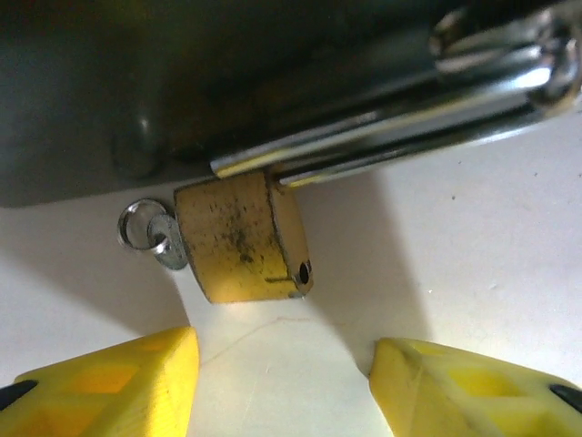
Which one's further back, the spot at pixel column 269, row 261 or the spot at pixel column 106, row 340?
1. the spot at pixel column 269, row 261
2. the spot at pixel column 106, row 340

2. the spot at pixel column 106, row 340

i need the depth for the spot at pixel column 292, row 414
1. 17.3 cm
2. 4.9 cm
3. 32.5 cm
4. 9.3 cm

4. 9.3 cm

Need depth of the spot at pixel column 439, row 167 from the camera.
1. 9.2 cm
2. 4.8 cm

1. 9.2 cm

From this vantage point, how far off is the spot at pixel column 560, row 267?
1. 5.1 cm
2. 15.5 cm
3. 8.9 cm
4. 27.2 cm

3. 8.9 cm

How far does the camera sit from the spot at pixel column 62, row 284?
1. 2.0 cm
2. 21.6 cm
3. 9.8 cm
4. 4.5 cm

3. 9.8 cm

